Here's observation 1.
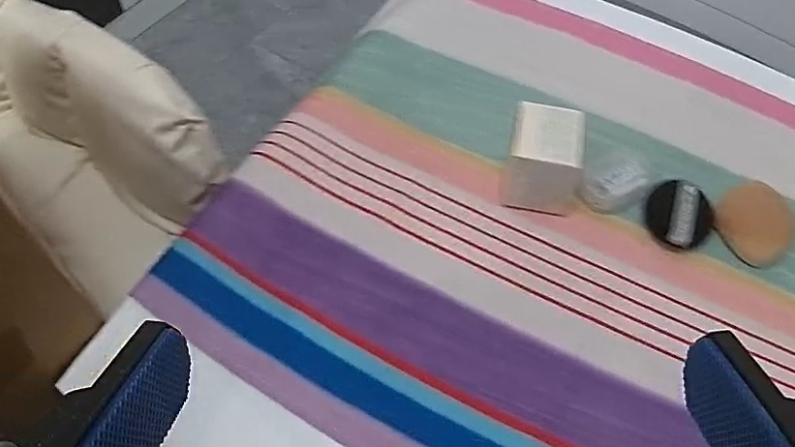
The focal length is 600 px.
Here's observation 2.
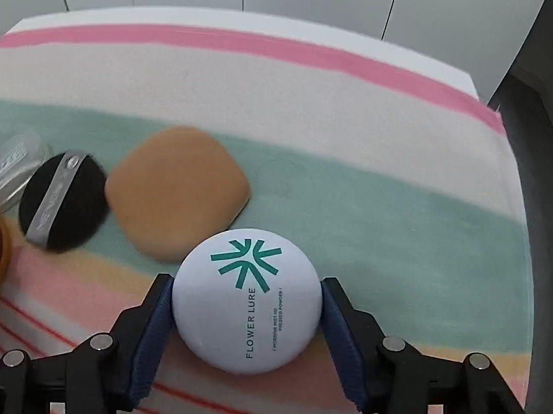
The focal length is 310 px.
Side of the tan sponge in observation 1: right.
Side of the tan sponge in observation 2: left.
